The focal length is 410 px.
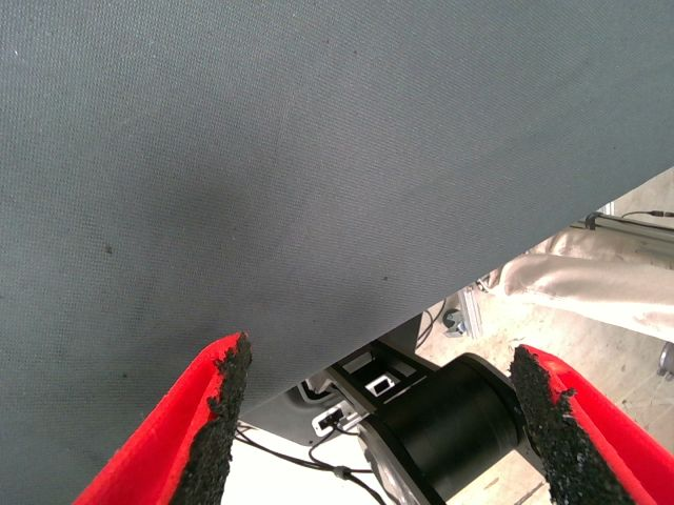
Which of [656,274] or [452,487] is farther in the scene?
[656,274]

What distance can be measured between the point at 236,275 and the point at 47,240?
0.198 feet

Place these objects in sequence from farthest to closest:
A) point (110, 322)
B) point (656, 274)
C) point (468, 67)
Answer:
point (656, 274) > point (468, 67) > point (110, 322)

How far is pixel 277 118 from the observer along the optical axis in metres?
0.15

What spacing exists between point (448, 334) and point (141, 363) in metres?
1.28

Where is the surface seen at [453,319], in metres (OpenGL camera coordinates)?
(0.353, -0.203, -1.324)

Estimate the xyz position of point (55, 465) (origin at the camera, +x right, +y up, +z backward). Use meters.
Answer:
(-0.103, -0.075, -0.145)

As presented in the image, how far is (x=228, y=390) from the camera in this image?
0.270 ft

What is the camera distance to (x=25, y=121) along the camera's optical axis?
0.12m

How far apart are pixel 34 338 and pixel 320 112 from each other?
125 millimetres

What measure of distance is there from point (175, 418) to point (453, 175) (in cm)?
15.6

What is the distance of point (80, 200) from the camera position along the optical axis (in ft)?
0.42

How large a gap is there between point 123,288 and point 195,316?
26 mm

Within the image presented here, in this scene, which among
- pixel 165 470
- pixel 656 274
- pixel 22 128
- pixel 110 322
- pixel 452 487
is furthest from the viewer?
pixel 656 274

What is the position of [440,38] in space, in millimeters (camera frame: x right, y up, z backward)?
(40, 90, -167)

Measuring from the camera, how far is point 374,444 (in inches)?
17.58

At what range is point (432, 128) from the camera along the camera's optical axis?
0.579 ft

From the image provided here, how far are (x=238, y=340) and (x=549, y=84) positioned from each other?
0.19 meters

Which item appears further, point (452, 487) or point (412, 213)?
point (452, 487)

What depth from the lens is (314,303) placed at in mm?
173

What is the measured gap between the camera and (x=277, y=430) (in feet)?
2.82

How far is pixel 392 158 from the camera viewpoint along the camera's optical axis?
172 millimetres

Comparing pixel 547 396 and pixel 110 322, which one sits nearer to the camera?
pixel 547 396
